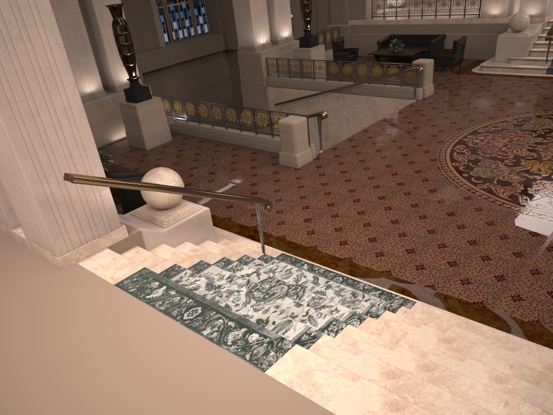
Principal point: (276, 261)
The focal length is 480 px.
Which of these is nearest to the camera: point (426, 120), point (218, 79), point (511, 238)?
point (511, 238)

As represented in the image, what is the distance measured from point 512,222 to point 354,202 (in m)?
2.16

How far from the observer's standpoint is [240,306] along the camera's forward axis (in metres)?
3.95

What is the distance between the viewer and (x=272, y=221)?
6.95m

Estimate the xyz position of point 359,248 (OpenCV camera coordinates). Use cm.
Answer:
(106, -18, 607)

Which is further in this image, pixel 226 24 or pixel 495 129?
pixel 226 24

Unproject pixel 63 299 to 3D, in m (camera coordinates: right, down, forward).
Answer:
(-1.82, 0.32, 4.07)

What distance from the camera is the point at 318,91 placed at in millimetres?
13182

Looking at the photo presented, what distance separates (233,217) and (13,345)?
13.2 ft

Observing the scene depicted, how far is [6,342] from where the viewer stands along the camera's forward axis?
12.0 ft

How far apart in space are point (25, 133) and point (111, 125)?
7604 mm

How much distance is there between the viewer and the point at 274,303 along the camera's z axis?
13.6ft

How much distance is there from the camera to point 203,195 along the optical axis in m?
4.68

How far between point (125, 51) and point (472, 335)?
8759 millimetres

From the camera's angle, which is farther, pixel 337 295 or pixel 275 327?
pixel 337 295

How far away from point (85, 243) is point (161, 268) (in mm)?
781

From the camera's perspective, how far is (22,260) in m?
4.72

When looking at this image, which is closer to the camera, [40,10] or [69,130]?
[40,10]

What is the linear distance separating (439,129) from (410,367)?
7.37 metres

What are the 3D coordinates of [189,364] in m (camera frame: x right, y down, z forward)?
(-0.59, 0.69, 3.23)

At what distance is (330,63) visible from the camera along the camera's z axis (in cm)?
1622

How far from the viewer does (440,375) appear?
326cm

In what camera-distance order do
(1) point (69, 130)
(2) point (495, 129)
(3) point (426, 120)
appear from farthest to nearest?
1. (3) point (426, 120)
2. (2) point (495, 129)
3. (1) point (69, 130)
